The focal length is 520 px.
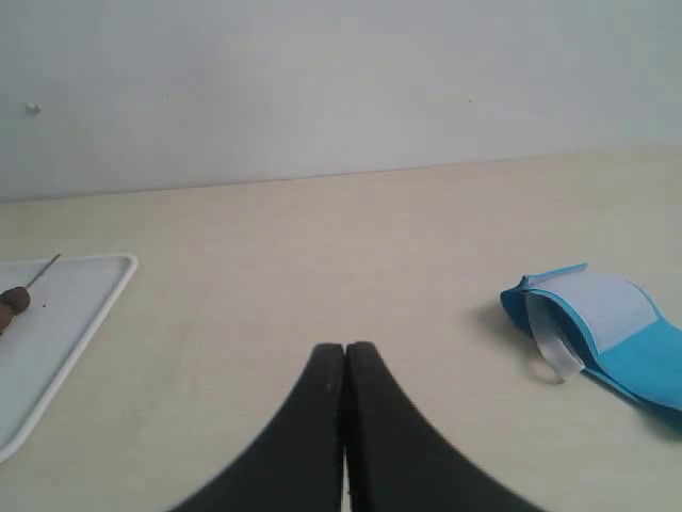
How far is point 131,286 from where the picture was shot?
511mm

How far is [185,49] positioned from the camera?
608 mm

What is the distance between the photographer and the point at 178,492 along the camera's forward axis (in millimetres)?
316

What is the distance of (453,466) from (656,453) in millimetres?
304

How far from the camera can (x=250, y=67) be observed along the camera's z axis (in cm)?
61.8

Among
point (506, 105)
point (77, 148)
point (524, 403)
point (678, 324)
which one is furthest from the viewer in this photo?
point (77, 148)

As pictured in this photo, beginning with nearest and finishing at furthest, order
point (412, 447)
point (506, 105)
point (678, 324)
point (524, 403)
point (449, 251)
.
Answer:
point (412, 447)
point (524, 403)
point (678, 324)
point (449, 251)
point (506, 105)

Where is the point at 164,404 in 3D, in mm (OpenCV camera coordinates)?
(-124, 121, 376)

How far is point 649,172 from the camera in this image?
61.1cm

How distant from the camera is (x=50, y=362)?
16.72 inches

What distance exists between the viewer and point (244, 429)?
35.1 cm

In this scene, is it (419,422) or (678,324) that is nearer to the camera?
(419,422)

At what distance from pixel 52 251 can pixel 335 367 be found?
1.903 ft

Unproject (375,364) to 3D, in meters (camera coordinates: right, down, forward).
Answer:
(0.007, 0.026, 0.104)

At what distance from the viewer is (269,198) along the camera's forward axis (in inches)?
25.74

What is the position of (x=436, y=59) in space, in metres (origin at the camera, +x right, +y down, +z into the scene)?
(0.111, -0.202, 0.606)

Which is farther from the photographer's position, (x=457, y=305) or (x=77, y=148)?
(x=77, y=148)

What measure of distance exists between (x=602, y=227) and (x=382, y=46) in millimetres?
306

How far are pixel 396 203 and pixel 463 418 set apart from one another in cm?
31.0

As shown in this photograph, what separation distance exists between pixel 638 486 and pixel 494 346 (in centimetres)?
12.7

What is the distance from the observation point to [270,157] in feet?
2.234

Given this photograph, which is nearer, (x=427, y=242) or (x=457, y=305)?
(x=457, y=305)

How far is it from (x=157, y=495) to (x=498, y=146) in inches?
21.13
